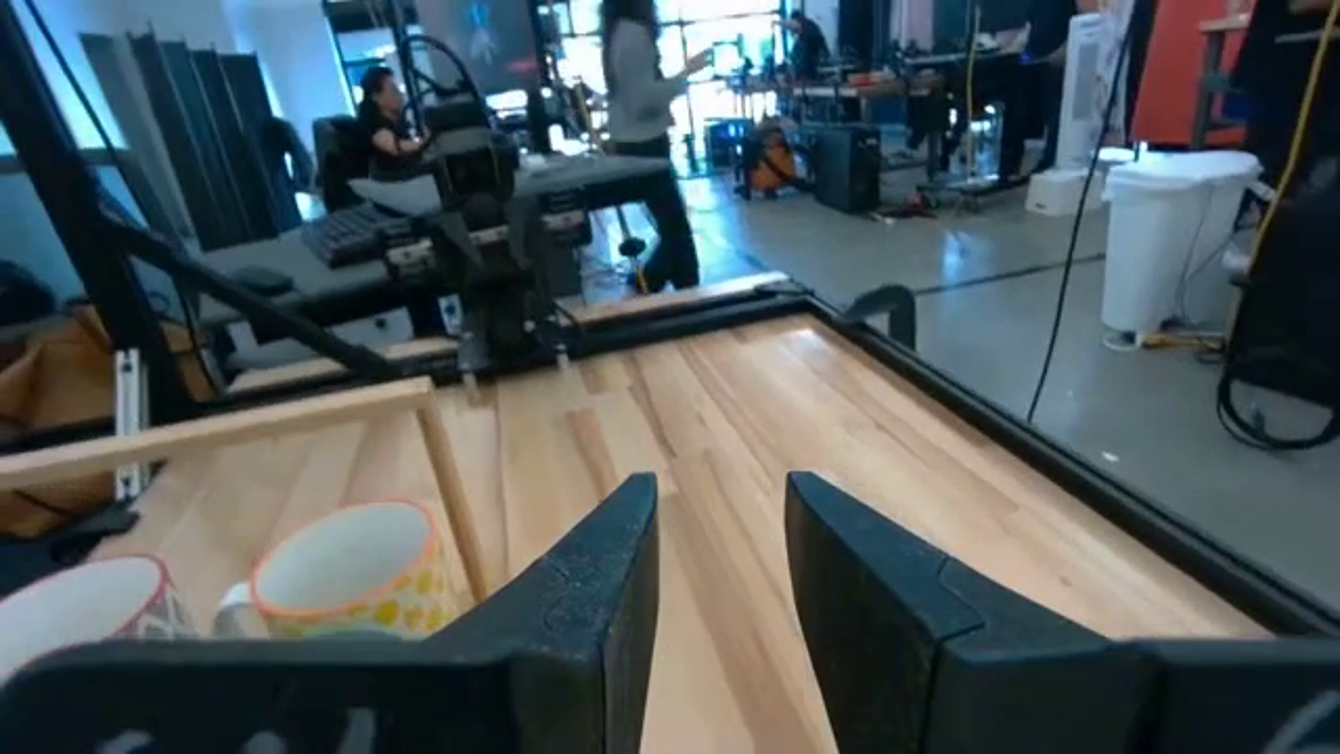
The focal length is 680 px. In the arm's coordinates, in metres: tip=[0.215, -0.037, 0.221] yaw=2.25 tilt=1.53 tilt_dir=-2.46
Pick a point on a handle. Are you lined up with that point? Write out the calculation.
Handle: pixel (235, 604)
Where the gripper would land, going straight down: below the picture
Offset right in the picture ≈ -0.230 m
Offset up in the picture ≈ 0.159 m
Picture right, in the arm's axes = (cos(yaw), sin(yaw)) = (cos(2.25), sin(2.25)) = (-0.628, 0.778)
Picture up, in the arm's axes = (-sin(yaw), cos(yaw)) = (-0.778, -0.628)
Move = offset right * picture right + offset up * picture up = -0.230 * (-0.628, 0.778) + 0.159 * (-0.778, -0.628) = (0.021, -0.279) m
Goal = tip + move = (0.215, -0.037) + (0.021, -0.279) = (0.236, -0.316) m
Distance to move = sqrt(0.021^2 + (-0.279)^2) = 0.280 m
Lined up (within 0.02 m)? 0.280 >= 0.02, so no
